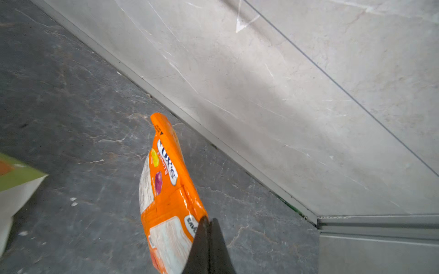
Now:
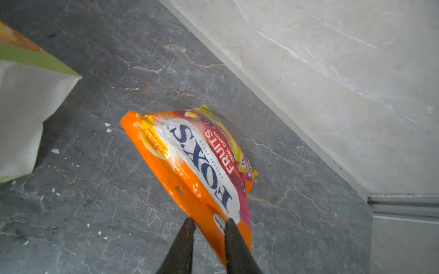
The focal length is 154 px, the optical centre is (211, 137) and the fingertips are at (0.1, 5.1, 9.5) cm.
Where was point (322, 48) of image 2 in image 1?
[252, 114]
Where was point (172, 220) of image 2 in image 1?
out of view
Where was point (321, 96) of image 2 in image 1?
[262, 145]
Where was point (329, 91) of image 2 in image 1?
[266, 142]
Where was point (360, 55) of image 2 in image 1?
[277, 121]
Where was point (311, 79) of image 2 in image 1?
[251, 133]
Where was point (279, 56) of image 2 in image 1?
[225, 116]
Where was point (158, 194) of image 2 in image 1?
[119, 255]
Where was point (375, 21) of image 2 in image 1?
[279, 102]
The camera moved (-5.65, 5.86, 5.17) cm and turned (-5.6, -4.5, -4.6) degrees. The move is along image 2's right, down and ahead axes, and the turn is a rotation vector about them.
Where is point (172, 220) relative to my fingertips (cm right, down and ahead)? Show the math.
Same point in image 1: out of view, so can't triangulate
Estimated depth ~ 18.3 cm
Right of the camera ~ -4.7 cm
Down from the camera ~ 9.3 cm
Offset = (right, down, depth) - fingertips = (-4.7, 9.3, 18.3) - (0.1, 5.1, 9.5) = (-4.8, 4.2, 8.8) cm
Between the fingers? no
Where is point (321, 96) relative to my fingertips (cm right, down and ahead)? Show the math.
Same point in image 1: (262, 145)
Lens distortion: small
Corrected for the turn = (262, 145) rotated by (5.6, 4.5, 4.6) degrees = (275, 135)
Parallax in x = 275 - 321 = -46 px
Pixels from centre = 275 - 211 = 64 px
Depth = (focal length * move right - pixels from centre * move ahead) / parallax = (154 * (-5.65) - 64 * 5.17) / (-46) = (-870.1 - 330.88) / (-46) = -1200.98 / (-46) = 26.1 cm
Right of the camera ~ 18.8 cm
Down from the camera ~ -6.5 cm
Offset = (right, down, depth) - fingertips = (18.8, -6.5, 26.1) - (0.1, 5.1, 9.5) = (18.7, -11.6, 16.6) cm
Between the fingers? no
